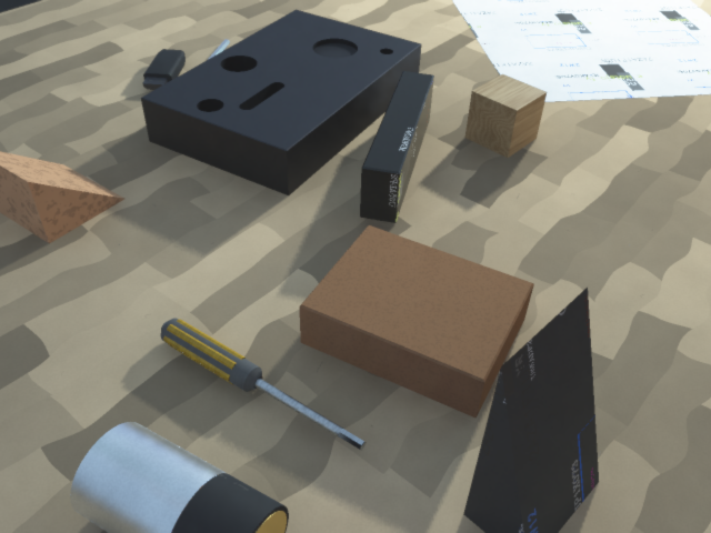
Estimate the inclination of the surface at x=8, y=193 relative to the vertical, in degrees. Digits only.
0
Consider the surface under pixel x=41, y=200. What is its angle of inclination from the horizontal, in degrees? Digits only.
89
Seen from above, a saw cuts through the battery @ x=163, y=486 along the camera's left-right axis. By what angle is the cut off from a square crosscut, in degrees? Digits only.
61
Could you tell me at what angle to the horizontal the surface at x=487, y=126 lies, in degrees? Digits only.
90
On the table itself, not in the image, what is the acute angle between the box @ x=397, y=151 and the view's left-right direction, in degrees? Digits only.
76
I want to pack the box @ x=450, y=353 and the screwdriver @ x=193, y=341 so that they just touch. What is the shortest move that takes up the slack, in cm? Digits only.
2.4
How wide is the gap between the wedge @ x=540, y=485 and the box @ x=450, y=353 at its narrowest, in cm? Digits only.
2.1
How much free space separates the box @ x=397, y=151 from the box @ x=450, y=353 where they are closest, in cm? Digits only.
3.2
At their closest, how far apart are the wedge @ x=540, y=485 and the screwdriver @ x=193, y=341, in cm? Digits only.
4.2
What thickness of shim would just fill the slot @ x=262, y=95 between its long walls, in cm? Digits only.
0.9
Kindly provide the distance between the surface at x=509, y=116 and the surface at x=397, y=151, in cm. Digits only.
8.3
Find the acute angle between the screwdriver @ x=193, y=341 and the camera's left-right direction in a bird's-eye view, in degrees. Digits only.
35
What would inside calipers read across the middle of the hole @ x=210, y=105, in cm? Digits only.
1.5
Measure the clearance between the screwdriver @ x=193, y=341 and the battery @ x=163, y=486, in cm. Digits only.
3.9
